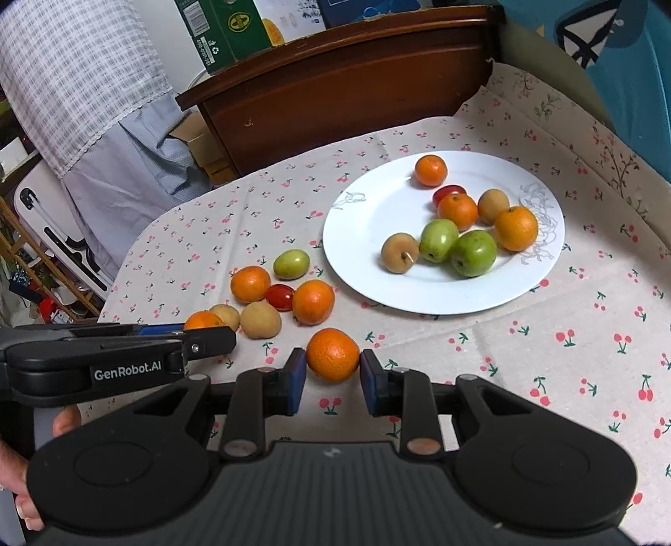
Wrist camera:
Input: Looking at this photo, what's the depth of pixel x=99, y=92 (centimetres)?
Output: The depth is 42.6 cm.
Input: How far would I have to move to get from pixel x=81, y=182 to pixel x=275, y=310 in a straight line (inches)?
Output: They're about 26.1 in apart.
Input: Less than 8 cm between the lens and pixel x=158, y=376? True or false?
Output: false
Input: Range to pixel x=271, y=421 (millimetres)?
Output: It's 183 mm away.
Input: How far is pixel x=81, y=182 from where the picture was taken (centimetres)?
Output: 52.3 cm from the camera.
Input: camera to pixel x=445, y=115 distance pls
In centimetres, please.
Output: It's 39.0 cm away.
